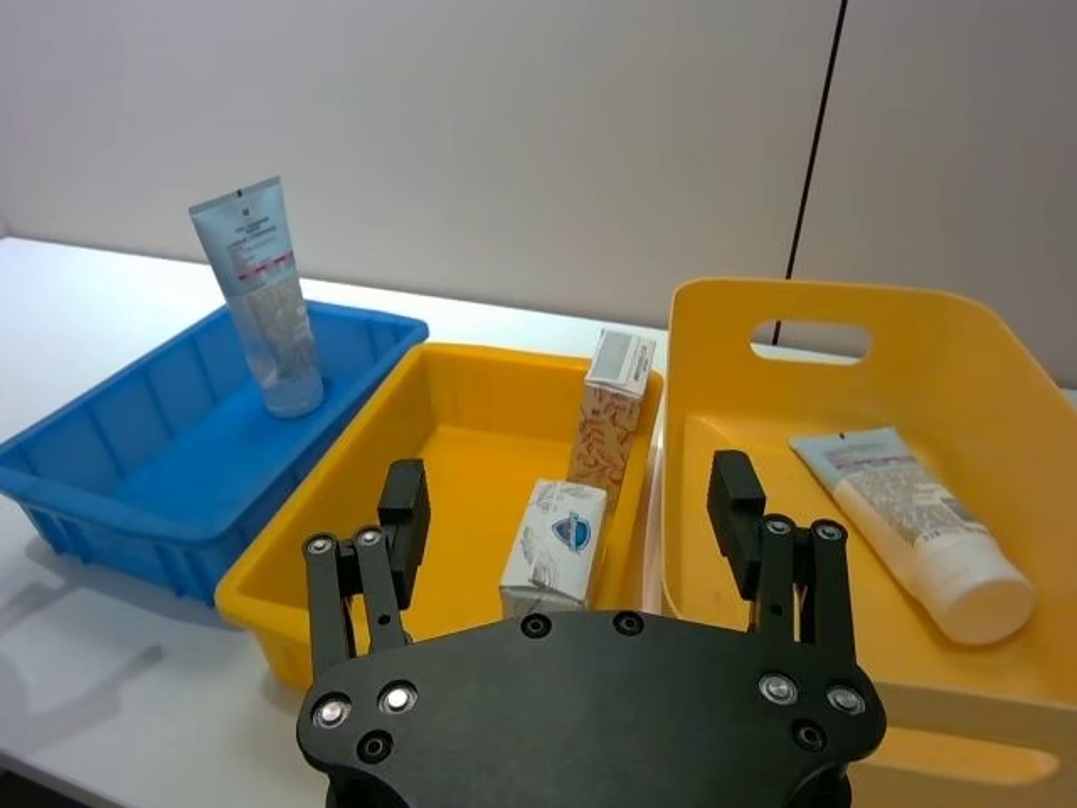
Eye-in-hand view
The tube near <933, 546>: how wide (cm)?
Something like 5.8 centimetres.
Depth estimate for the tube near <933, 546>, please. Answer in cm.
Looks like 35.4 centimetres.
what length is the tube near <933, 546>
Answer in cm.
Somewhere around 17.2 centimetres.
